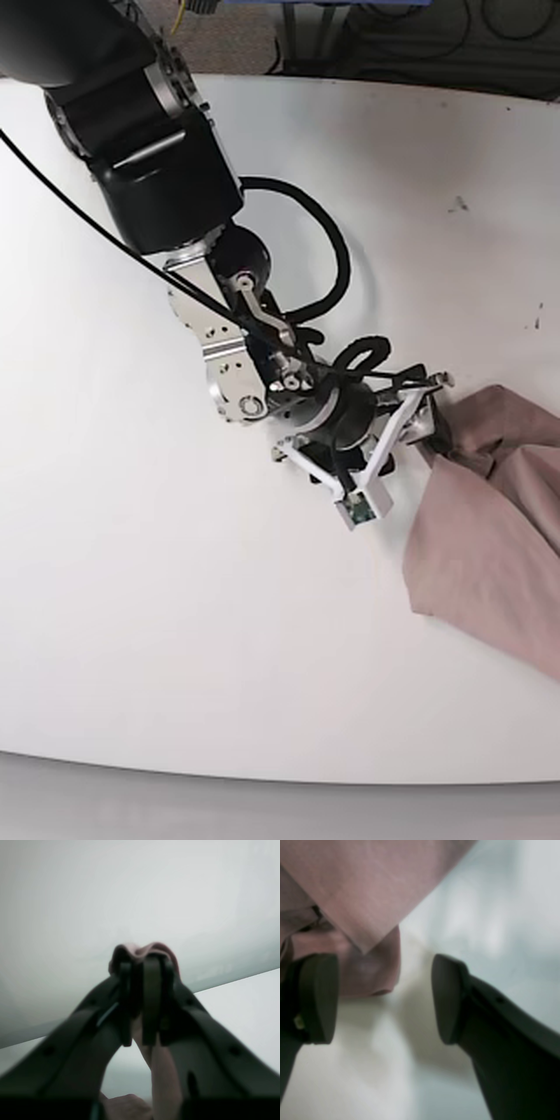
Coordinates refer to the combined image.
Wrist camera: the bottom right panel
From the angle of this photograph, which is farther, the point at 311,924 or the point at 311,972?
the point at 311,924

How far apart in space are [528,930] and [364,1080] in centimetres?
13.6

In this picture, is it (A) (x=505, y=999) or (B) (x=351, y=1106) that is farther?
(B) (x=351, y=1106)

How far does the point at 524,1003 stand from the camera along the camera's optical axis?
0.129 meters

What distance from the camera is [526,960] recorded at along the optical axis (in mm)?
133

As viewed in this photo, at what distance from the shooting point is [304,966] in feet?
0.259

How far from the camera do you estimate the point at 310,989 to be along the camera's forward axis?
0.074 m

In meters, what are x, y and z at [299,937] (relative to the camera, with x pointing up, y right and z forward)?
(0.031, -0.089, 0.144)

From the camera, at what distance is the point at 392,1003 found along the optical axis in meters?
0.142

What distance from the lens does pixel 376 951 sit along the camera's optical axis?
147 millimetres

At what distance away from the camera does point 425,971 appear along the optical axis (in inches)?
5.57

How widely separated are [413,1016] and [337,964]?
0.058 metres

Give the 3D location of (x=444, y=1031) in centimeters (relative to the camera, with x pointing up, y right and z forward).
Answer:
(-2.3, 1.0, 9.7)

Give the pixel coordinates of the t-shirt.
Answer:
(351, 890)

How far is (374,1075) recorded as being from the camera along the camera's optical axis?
0.447 feet

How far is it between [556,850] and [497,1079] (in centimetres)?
13.8

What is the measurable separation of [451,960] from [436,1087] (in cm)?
8.0
